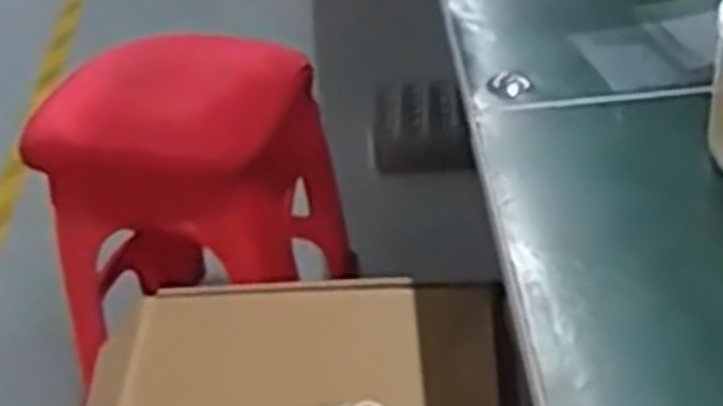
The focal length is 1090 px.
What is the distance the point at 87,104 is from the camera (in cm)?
125.2

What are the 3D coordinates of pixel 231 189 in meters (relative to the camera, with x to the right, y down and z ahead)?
(-0.145, -0.015, 1.233)

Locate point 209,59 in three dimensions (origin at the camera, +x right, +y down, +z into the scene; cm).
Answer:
(-18.2, -17.1, 132.6)

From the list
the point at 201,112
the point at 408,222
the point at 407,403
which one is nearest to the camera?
the point at 407,403

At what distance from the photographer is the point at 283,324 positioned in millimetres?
798

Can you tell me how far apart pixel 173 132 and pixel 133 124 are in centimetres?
4.3

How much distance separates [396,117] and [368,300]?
1.14 meters

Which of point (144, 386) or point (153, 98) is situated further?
point (153, 98)

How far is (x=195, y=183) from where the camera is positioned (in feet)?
4.01

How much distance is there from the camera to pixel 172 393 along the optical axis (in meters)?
0.77

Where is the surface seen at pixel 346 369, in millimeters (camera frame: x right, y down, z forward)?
(-10, 119, 776)

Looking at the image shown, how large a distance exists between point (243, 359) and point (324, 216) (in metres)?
0.72

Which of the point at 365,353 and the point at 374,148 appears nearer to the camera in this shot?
the point at 365,353

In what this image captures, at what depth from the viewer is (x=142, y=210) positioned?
125.0 cm

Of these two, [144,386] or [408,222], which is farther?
[408,222]

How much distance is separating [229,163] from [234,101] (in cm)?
8.4

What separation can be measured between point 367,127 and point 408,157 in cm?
10.8

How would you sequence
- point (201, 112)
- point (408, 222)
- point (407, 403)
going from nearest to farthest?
point (407, 403)
point (201, 112)
point (408, 222)

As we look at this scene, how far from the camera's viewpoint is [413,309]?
0.80 meters

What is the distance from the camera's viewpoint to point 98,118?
1222 mm

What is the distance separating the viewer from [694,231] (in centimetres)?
61.6

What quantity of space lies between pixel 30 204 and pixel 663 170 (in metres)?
1.37

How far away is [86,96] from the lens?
1.26 metres
